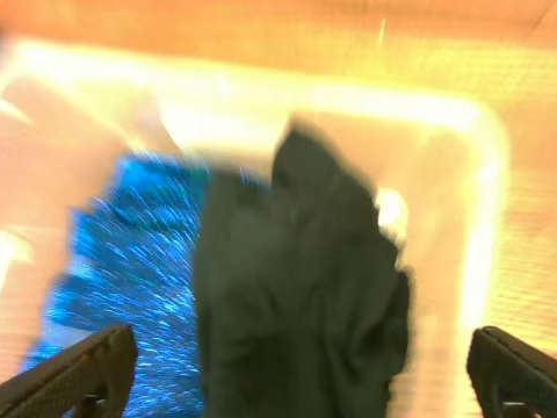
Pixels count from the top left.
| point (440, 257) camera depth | 288 millimetres |
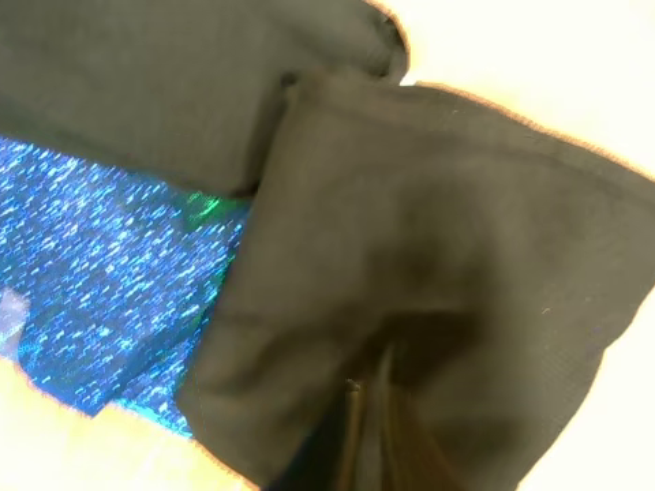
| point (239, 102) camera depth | 181 millimetres |
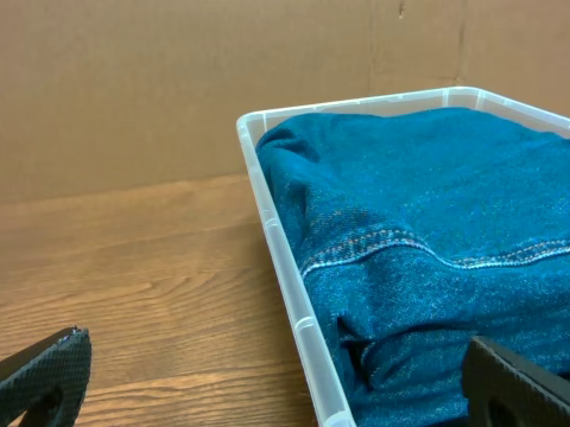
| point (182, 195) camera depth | 569 millimetres |
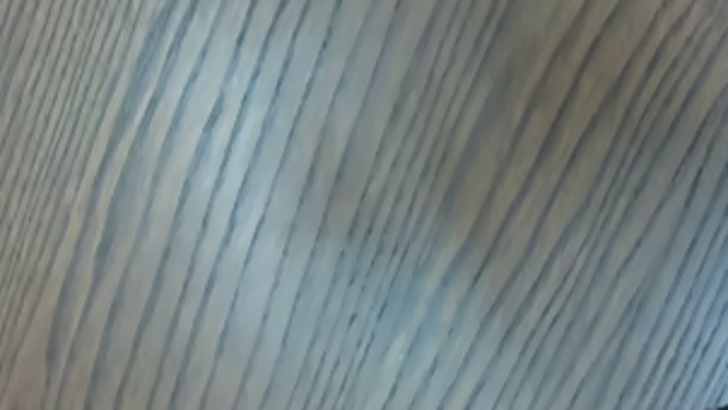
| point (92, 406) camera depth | 293 millimetres |
